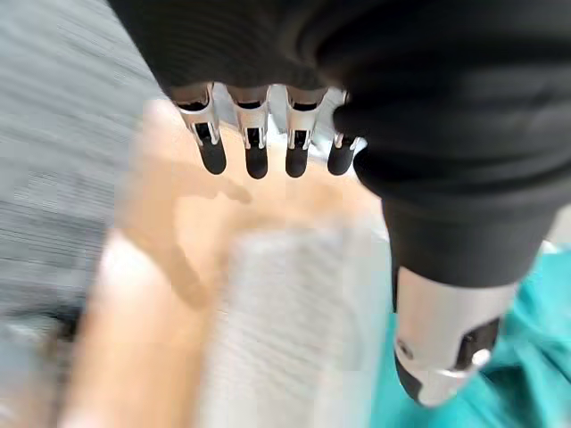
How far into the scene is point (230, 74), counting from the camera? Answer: Roughly 88 mm.
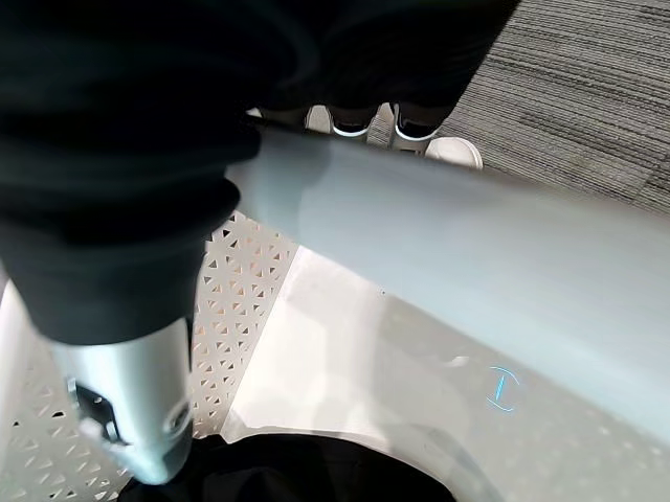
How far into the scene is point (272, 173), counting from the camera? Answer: Roughly 95 mm.
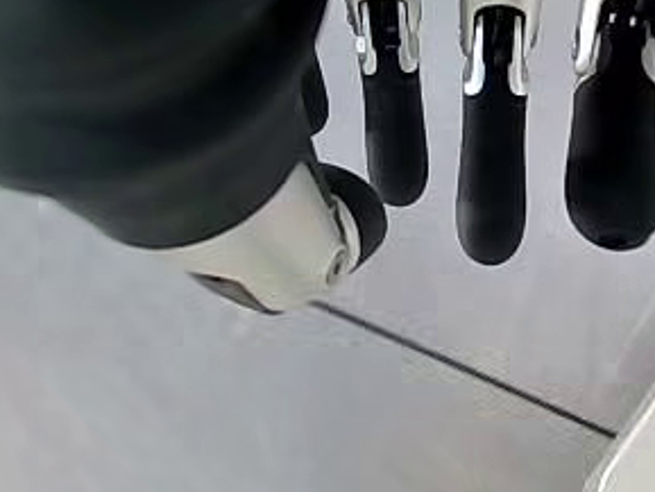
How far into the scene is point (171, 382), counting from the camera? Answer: Roughly 826 mm.
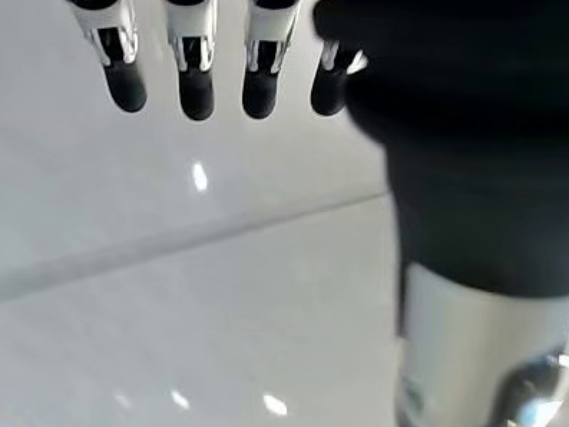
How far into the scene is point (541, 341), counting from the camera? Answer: Roughly 71 mm.
